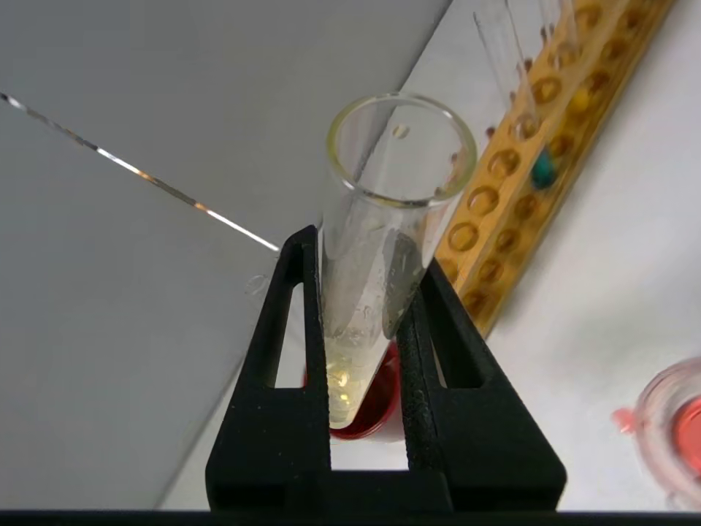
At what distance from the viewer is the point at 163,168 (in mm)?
375

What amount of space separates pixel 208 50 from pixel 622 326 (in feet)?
1.22

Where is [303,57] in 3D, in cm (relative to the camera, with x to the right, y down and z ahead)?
(-4.3, -18.8, 42.5)

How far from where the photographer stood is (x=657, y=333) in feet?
1.09

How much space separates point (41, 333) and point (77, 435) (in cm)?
11.6

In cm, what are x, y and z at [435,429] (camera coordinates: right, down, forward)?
(1.3, 2.6, 7.6)

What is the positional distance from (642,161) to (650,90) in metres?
0.06

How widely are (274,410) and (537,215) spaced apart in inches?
13.94

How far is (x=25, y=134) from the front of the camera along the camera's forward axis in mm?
300

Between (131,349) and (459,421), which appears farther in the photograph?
(131,349)

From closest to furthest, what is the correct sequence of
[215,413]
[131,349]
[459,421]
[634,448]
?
[459,421] → [634,448] → [131,349] → [215,413]

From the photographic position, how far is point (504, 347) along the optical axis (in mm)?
380

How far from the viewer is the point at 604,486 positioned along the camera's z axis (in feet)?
1.05

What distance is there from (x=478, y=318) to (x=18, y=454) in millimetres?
405

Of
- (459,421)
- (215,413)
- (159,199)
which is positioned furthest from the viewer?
(215,413)

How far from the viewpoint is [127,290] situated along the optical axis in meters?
0.39

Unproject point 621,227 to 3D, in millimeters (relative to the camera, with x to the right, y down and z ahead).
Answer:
(201, -26, 366)

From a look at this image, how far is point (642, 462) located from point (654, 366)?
0.06 metres

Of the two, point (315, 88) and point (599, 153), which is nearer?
point (599, 153)

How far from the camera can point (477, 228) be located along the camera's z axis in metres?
0.33

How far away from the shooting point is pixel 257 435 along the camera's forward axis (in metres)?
0.07

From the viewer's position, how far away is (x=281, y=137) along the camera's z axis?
442mm

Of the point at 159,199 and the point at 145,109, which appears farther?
the point at 159,199
